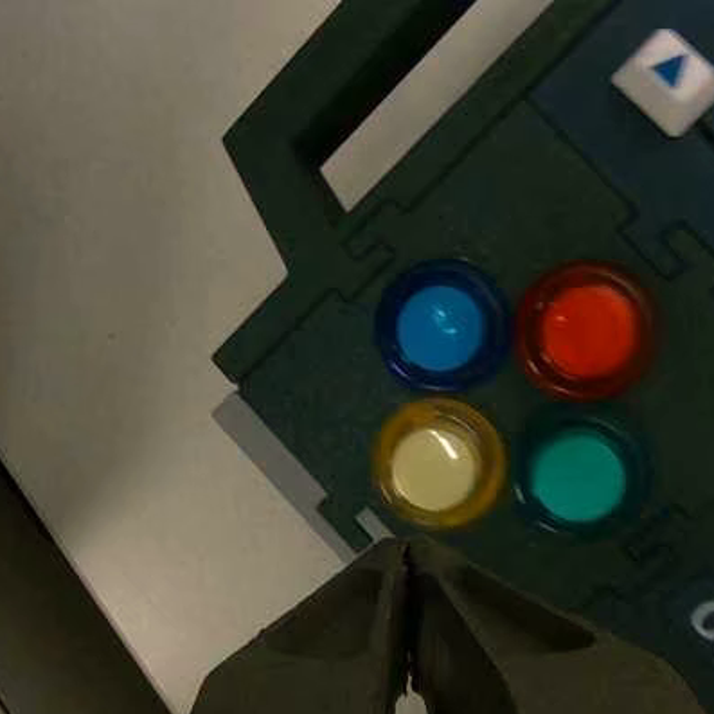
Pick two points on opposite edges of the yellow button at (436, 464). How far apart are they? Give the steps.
Actual size ≈ 3.3 cm
Edges: (373, 464), (506, 464)
Apparent size = 506 − 373 = 133 px
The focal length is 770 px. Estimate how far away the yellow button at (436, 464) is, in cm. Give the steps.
Depth = focal length × actual size ÷ apparent size = 770 × 3.3 ÷ 133 = 19.1 cm
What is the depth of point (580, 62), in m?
0.171
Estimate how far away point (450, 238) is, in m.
0.183
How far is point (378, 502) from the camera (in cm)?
19.7
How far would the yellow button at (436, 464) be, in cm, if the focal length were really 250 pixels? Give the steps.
Depth = focal length × actual size ÷ apparent size = 250 × 3.3 ÷ 133 = 6.2 cm
